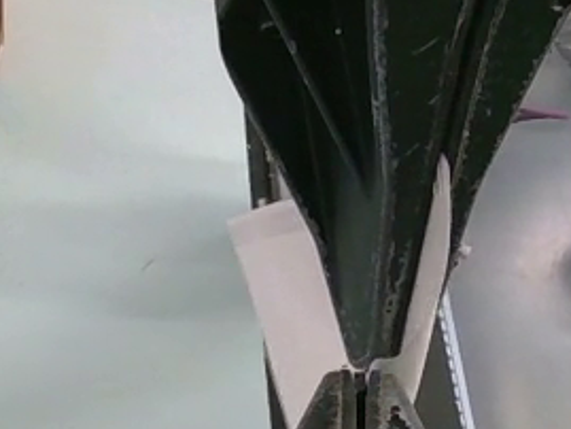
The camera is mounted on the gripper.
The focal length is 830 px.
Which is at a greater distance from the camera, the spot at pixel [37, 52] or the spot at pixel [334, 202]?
The spot at pixel [37, 52]
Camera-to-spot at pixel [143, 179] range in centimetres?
65.2 cm
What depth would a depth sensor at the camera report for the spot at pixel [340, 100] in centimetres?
15.8 cm
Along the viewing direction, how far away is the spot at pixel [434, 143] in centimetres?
14.2 cm
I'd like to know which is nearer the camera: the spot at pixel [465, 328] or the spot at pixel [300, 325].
The spot at pixel [300, 325]
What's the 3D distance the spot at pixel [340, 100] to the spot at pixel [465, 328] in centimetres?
51.2 cm
